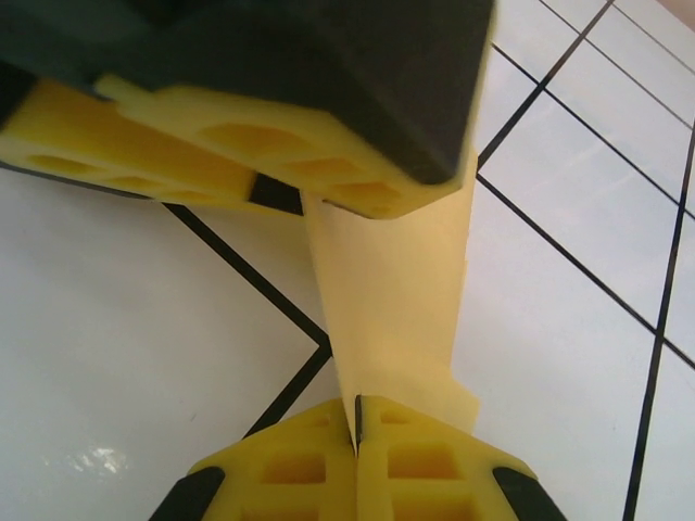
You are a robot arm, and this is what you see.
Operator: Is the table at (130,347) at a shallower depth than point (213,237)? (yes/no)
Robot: Yes
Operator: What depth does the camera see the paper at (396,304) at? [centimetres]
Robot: It's roughly 12.7 centimetres from the lens.
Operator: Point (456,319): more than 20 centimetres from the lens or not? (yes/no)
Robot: No
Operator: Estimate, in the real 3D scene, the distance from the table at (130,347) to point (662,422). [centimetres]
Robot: Around 17.1 centimetres.
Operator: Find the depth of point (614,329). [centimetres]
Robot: 16.1 centimetres, roughly.
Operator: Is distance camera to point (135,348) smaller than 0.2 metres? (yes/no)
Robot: Yes
